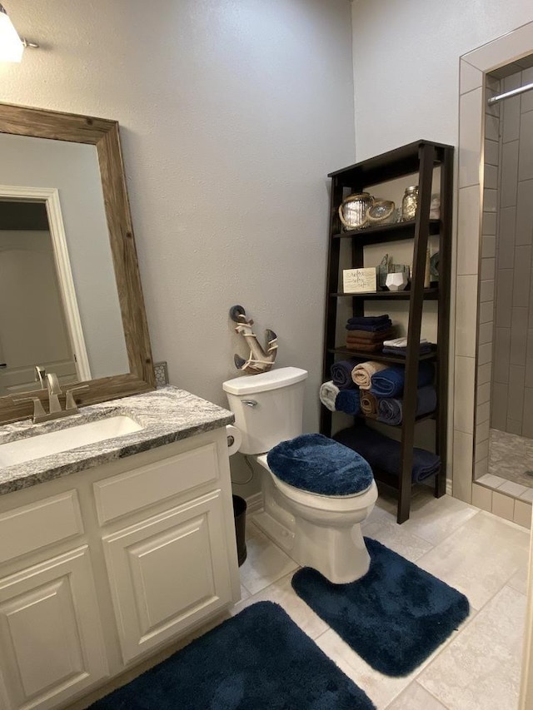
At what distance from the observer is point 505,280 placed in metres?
2.48

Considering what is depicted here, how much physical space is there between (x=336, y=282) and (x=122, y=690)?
1.99m

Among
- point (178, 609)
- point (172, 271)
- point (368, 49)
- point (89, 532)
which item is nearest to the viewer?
point (89, 532)

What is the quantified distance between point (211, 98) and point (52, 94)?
661 mm

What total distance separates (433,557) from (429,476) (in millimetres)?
400

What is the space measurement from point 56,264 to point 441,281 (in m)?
1.71

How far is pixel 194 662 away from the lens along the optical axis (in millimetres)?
1285

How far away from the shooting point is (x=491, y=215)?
1.77 m

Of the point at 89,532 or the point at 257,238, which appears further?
the point at 257,238

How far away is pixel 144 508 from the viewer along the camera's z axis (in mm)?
1163

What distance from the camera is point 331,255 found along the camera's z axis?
2.17 metres

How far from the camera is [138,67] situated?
152 centimetres

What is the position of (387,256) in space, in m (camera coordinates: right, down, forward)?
(0.65, -0.53, 2.05)

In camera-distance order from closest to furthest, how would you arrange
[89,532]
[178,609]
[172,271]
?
[89,532]
[178,609]
[172,271]

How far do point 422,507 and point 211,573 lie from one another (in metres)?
1.21

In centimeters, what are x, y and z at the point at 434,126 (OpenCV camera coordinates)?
(82, -112, 187)

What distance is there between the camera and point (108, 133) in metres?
1.45

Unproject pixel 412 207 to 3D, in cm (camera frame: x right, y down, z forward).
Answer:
(70, -71, 183)

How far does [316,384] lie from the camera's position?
7.47 ft

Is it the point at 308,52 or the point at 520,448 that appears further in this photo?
the point at 520,448

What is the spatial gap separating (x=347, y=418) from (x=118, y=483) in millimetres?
1634

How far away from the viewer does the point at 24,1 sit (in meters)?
1.29

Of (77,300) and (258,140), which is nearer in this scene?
(77,300)
